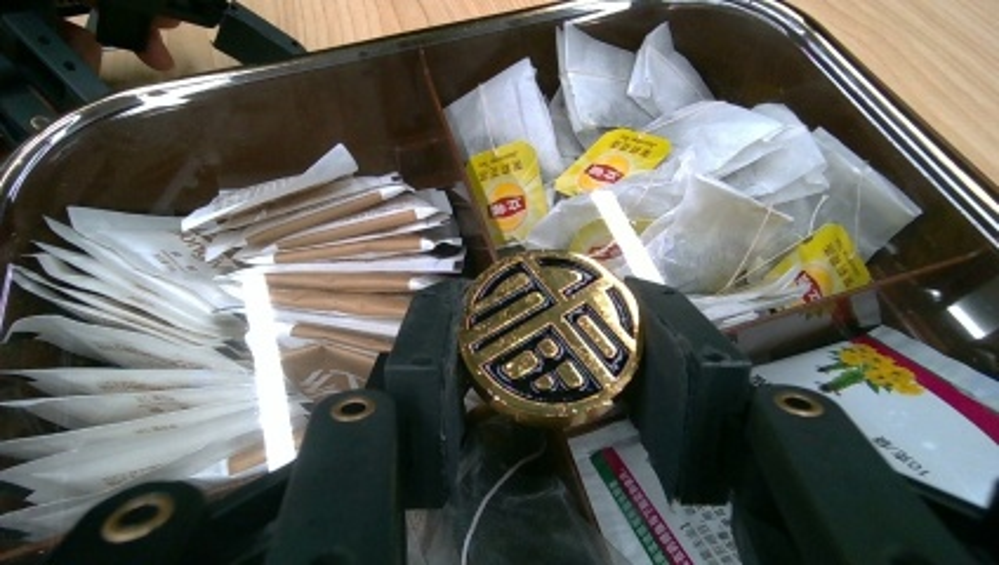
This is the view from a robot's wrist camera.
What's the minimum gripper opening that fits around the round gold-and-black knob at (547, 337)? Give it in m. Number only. 0.029
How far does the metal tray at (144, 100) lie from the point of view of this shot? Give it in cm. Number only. 15.4
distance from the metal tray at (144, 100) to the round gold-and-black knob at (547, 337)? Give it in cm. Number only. 15.1
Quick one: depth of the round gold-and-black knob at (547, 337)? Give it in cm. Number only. 8.1
